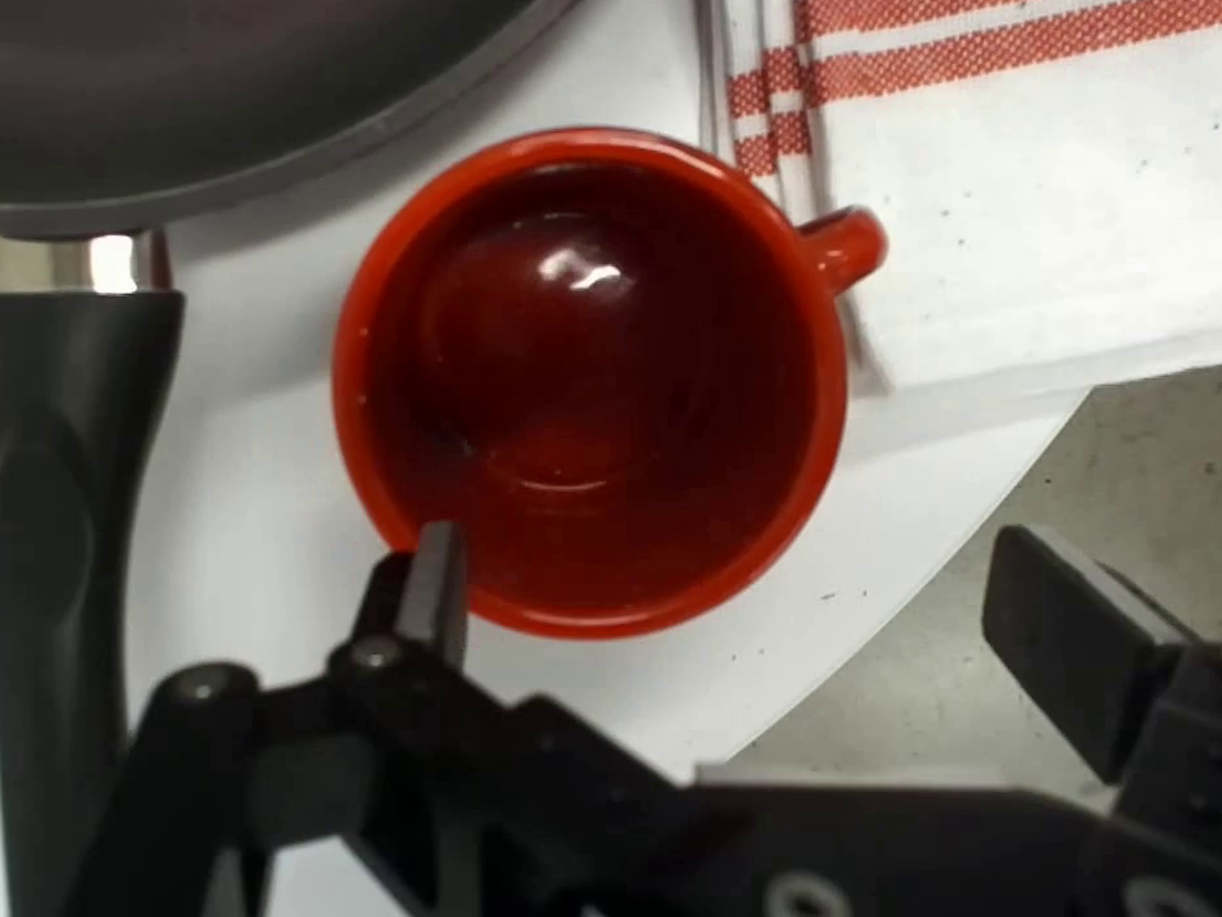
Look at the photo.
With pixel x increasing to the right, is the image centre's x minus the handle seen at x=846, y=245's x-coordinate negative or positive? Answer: negative
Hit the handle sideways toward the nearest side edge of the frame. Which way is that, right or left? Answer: right
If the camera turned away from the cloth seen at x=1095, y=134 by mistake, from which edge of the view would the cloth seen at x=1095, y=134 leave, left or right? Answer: right
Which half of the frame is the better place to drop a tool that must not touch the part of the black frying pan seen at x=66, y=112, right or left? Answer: right
